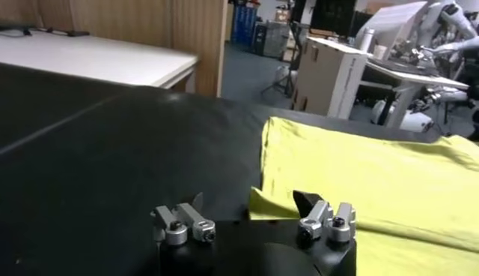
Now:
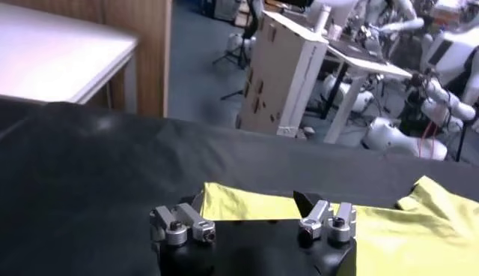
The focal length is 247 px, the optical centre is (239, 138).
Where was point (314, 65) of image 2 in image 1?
[355, 76]
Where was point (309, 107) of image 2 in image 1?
hidden
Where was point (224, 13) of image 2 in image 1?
[273, 50]
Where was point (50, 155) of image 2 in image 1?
[138, 110]
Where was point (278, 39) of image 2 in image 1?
[320, 58]
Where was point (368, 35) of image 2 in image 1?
[420, 57]
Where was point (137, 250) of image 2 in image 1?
[195, 158]
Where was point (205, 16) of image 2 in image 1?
[255, 54]
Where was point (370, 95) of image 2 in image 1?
[428, 119]
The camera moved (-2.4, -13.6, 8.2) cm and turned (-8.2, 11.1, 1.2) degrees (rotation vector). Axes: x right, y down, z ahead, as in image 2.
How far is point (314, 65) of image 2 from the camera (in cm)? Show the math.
Same point in image 1: (355, 76)
Lens distortion: small
Without the rotation = (355, 76) rotated by (8.2, -11.1, -1.2) degrees = (303, 41)
Parallax in y = 41 - 65 = -24 px
Pixels from centre = 41 - 138 = -97 px
Depth = (focal length × move down - pixels from centre × move ahead) / parallax = (247 × (-13.6) - (-97) × 8.2) / (-24) = (-3359.2 - (-795.4)) / (-24) = -2563.8 / (-24) = 106.8 cm
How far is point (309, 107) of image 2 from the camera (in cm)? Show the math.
Same point in image 1: hidden, so can't triangulate
Estimated depth ≈ 255.9 cm
